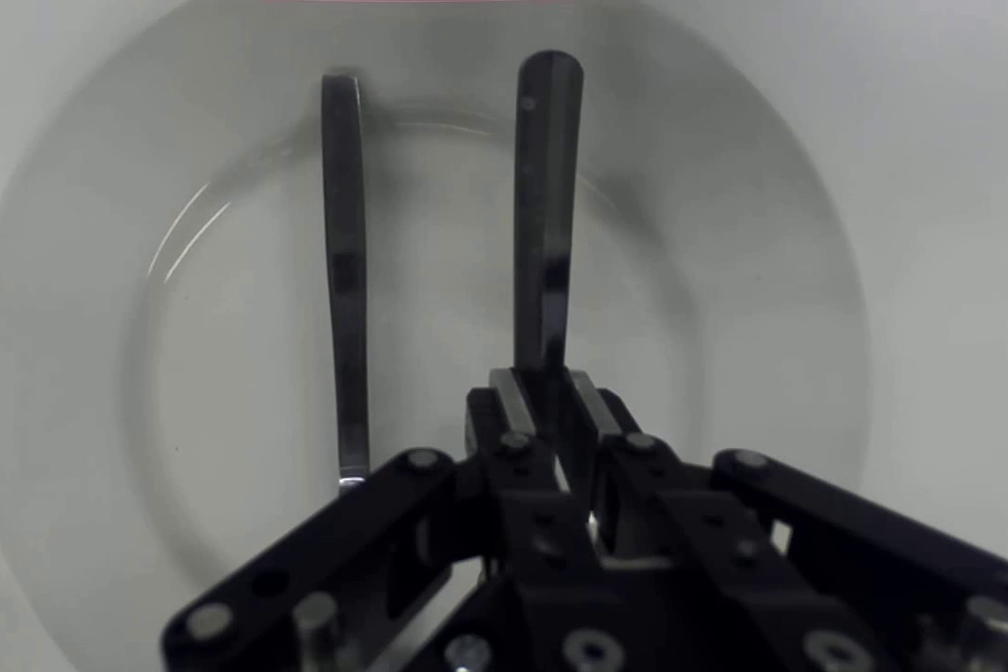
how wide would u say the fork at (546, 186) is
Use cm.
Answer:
1.5
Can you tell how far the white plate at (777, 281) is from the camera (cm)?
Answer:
18.2
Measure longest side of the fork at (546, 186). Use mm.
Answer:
79
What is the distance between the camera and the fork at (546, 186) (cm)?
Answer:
15.8
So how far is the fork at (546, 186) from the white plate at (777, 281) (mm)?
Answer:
78
